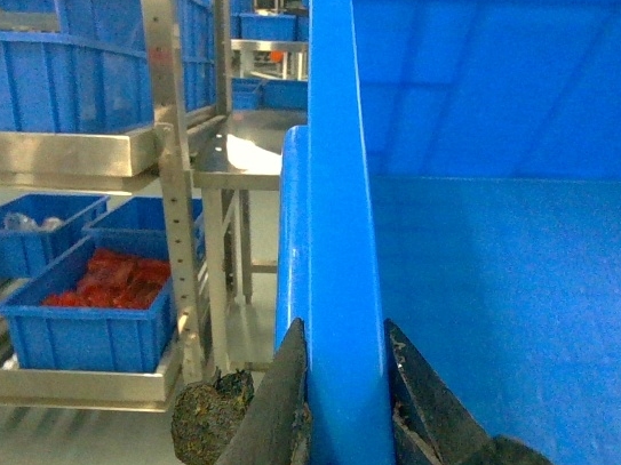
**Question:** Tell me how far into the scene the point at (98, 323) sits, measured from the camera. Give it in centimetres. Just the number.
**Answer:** 102.6

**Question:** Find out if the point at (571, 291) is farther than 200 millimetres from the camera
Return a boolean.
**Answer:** true

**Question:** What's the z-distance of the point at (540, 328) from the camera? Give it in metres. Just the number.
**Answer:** 0.263

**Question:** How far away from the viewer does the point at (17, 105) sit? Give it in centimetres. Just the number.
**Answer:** 76.6

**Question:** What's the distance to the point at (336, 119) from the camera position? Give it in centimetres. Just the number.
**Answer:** 12.4

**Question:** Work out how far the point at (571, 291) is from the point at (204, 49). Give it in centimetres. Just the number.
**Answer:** 129.7

